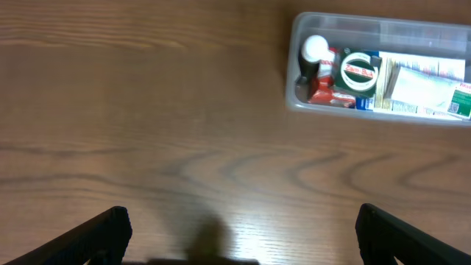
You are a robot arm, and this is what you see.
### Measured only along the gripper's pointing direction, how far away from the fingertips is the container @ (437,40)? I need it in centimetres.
Close to 30 centimetres.

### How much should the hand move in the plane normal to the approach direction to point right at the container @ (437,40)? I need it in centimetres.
Go 29 centimetres right and 4 centimetres up.

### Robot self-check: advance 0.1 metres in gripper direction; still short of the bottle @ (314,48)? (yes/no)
Yes.

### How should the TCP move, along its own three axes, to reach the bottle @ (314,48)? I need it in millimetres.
Move the gripper 98 millimetres right, 36 millimetres up and 251 millimetres forward.

